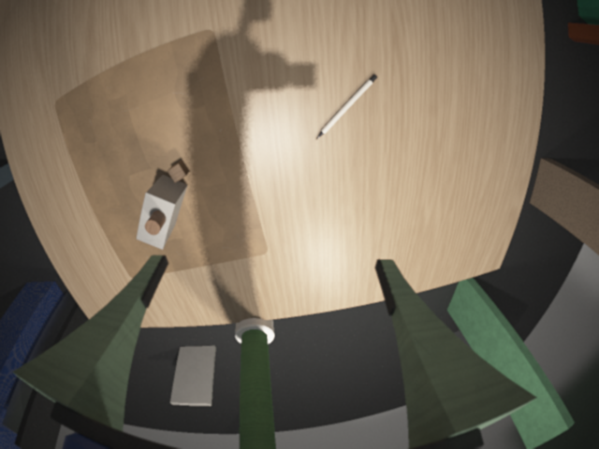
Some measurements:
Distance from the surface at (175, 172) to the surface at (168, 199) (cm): 5.0
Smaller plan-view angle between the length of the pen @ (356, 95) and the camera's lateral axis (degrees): 49
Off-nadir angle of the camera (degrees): 31
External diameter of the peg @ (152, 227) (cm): 2.3
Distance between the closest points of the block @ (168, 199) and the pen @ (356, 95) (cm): 20.9
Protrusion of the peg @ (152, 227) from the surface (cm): 2.8
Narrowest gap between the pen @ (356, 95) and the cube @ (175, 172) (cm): 19.7
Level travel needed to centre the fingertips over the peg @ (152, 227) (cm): 17.9
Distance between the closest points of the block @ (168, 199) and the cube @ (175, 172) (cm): 0.5
